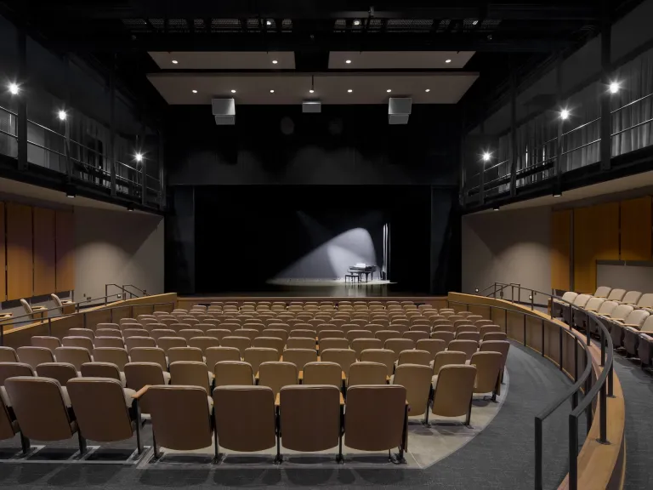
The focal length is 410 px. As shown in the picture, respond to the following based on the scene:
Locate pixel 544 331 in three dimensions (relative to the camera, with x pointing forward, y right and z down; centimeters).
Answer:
(797, 425, 168)

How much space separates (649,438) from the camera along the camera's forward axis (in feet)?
12.7

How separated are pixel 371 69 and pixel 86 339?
11205mm

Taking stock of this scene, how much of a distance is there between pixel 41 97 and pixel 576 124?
1603 cm

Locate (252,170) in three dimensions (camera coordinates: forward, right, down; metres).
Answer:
(15.58, -2.83, -2.83)

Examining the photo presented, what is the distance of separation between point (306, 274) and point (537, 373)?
15823 mm

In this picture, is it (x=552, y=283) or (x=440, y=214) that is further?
(x=440, y=214)

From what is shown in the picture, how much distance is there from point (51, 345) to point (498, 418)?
20.4 ft

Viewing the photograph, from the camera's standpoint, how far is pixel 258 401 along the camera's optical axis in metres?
3.28

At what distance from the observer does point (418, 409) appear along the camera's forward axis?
172 inches

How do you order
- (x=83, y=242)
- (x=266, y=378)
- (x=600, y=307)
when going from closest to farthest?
(x=266, y=378) < (x=600, y=307) < (x=83, y=242)

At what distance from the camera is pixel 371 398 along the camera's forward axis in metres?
3.36

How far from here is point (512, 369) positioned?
704 cm

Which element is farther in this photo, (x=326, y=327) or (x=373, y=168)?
(x=373, y=168)

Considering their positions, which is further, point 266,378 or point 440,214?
point 440,214

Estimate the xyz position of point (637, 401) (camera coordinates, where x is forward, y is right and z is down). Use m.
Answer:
(4.88, 3.71, 1.87)

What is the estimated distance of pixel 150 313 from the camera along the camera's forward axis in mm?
12547

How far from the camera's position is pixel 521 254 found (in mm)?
14664

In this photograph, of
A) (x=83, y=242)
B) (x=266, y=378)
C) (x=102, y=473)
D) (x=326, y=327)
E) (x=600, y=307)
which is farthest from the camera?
(x=83, y=242)

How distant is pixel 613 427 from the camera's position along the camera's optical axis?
3037mm

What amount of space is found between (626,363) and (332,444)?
19.1 ft

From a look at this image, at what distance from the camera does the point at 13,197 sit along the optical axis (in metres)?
11.1

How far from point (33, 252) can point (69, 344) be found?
7602 millimetres
